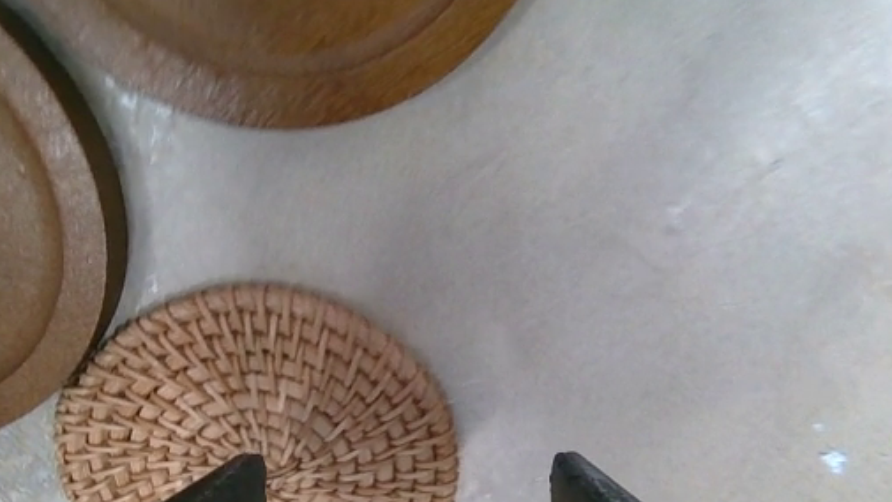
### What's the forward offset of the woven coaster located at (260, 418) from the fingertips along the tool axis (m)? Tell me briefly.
About 0.020 m, forward only.

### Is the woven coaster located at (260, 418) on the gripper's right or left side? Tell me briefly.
Hmm, left.

